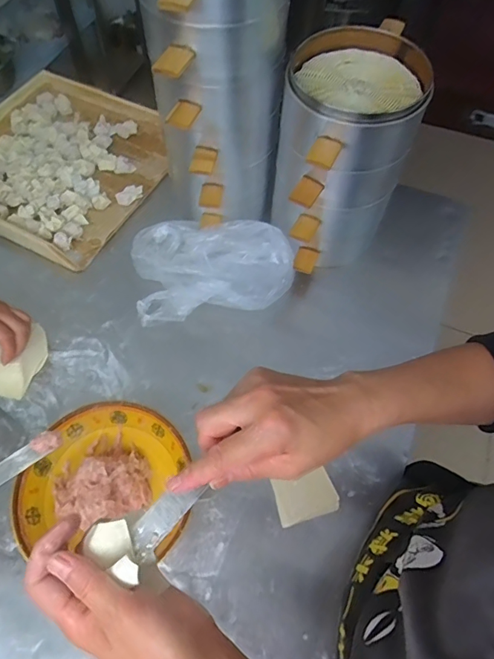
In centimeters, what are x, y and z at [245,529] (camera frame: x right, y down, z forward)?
(-0.2, 24.8, 55.4)

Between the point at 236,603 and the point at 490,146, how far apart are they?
5.889ft

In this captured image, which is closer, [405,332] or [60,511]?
[60,511]

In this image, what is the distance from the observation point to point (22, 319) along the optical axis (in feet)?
2.033

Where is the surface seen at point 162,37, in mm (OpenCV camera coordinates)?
(-100, -346, 531)

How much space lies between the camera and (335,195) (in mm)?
616

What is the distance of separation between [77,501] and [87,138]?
2.142 feet

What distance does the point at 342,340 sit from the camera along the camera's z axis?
33.71 inches

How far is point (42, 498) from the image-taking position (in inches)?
20.50

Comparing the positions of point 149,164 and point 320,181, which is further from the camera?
point 149,164

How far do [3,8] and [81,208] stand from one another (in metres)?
1.326

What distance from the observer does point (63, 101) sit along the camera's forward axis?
881mm

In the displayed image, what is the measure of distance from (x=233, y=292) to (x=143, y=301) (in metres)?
0.144

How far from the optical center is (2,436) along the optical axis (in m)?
0.601

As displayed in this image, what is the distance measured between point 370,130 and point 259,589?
562 millimetres

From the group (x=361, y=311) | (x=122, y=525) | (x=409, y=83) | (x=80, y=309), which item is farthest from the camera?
(x=361, y=311)

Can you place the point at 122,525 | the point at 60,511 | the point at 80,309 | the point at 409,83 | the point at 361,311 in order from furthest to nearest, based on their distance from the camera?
the point at 361,311 → the point at 80,309 → the point at 409,83 → the point at 60,511 → the point at 122,525

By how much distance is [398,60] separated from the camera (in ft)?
1.919

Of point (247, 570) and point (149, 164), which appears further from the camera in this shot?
point (149, 164)

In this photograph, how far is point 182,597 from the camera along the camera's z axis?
30.5 centimetres

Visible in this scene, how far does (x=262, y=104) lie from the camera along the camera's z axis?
622 mm

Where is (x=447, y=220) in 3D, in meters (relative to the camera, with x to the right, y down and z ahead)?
(0.353, -0.192, 0.802)

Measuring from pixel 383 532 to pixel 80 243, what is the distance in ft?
2.018
